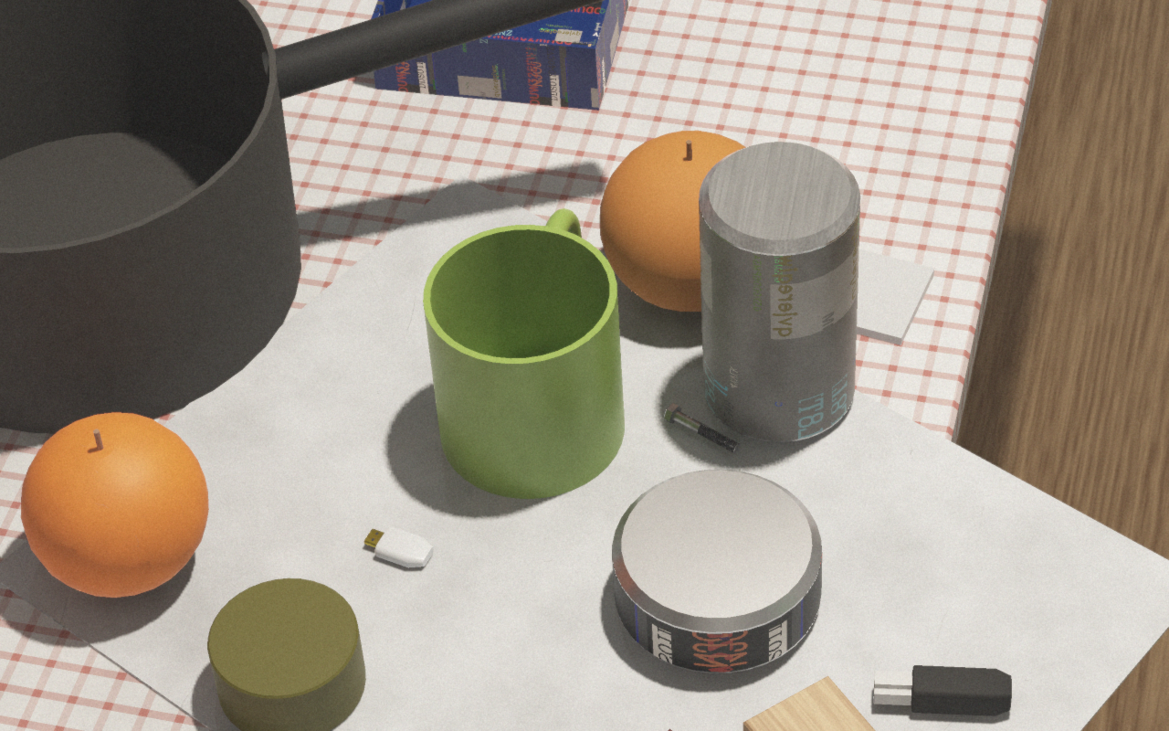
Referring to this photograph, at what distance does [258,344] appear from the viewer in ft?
4.271

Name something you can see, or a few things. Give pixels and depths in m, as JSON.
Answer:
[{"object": "can", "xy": [717, 571], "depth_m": 1.162}]

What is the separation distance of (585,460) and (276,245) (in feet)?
0.572

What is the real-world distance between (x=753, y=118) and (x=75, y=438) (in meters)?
0.389

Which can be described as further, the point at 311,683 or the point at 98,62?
the point at 98,62

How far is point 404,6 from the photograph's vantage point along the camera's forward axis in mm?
1451

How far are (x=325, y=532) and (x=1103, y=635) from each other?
327mm

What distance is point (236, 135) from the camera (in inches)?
54.03

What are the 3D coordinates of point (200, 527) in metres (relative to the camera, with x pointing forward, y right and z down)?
(1.194, -0.158, 0.067)

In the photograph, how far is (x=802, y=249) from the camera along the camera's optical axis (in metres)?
1.166

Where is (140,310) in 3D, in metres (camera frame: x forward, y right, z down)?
(1.232, -0.188, -0.023)

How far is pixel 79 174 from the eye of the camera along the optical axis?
1.386 metres

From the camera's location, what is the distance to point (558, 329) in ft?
4.172

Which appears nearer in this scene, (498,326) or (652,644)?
(652,644)

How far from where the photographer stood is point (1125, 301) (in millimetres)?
2364

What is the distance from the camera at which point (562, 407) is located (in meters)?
1.201

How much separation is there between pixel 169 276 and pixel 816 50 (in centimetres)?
37.1

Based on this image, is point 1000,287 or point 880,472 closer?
point 880,472
